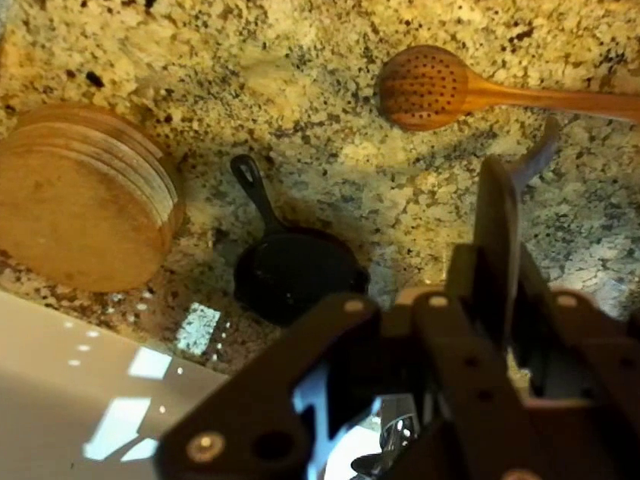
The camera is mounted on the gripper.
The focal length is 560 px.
The camera's distance to pixel (383,246) comes out to 64.3cm.
Measured from the camera, pixel (335,152) is 57.2cm away.
The Euclidean distance from pixel (383,246) to pixel (553,218) measures 19.3cm.
In camera coordinates, pixel (146,293) has a depth of 68.0cm.
Given pixel (219,391) and pixel (553,218), the farther one from the lens is pixel (553,218).
When pixel (305,120) and pixel (237,322) are compared by camera distance, the farther is pixel (237,322).
